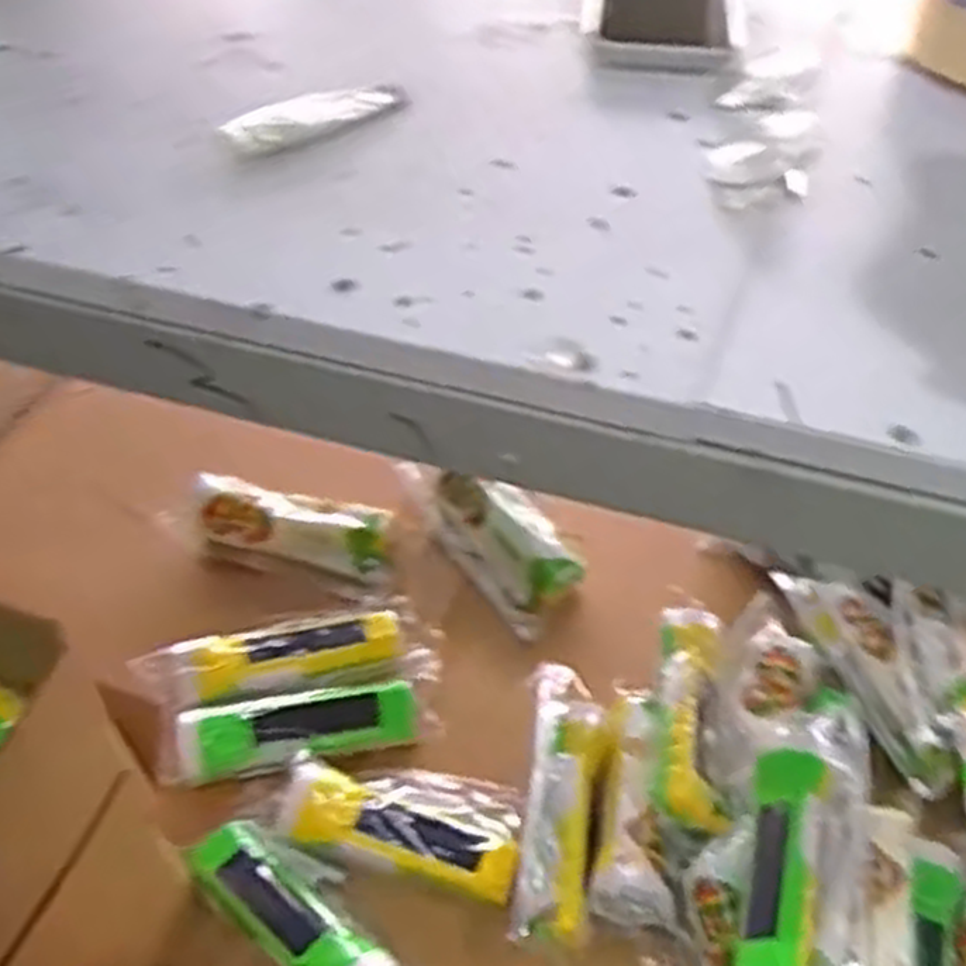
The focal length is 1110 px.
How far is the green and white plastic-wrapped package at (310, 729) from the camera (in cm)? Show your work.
Opposite edges: (165, 757), (421, 711)
Actual span ≈ 19.4 cm
Span in pixels = sqrt((421 - 165)^2 + (757 - 711)^2) = 260 px
Depth = focal length * actual span / span in pixels = 1110 * 19.4 / 260 = 82.8 cm
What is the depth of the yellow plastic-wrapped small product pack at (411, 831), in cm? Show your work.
Opposite edges: (286, 783), (518, 854)
Actual span ≈ 17.0 cm
Span in pixels = sqrt((518 - 286)^2 + (854 - 783)^2) = 243 px
Depth = focal length * actual span / span in pixels = 1110 * 17.0 / 243 = 77.7 cm
